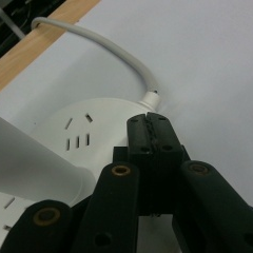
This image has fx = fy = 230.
what is distance of pixel (31, 127) to the camera
[a] 19.8 cm [b] 13.0 cm
-> a
Figure out whether pixel (83, 155) or pixel (143, 146) is nearer the camera.
[a] pixel (83, 155) [b] pixel (143, 146)
-> b
am i right that pixel (55, 180) is further from camera than pixel (94, 74)
[a] Yes [b] No
-> b
What is the distance between the camera and pixel (104, 28)?
[a] 22.4 cm [b] 10.7 cm
-> a
Range to pixel (48, 33)?
[a] 29.4 cm [b] 18.0 cm
-> a
